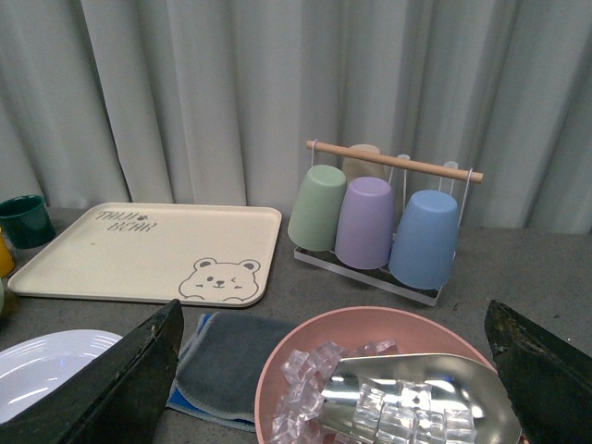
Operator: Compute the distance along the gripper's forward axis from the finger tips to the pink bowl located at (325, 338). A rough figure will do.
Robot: roughly 18 centimeters
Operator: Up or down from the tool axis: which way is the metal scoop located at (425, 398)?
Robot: down
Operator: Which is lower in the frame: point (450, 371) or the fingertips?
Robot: point (450, 371)
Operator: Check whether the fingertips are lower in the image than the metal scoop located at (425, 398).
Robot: no
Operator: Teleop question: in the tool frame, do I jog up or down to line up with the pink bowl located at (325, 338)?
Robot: down
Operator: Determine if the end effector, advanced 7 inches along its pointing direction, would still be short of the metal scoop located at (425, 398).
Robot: no
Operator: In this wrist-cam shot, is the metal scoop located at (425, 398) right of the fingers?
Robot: yes
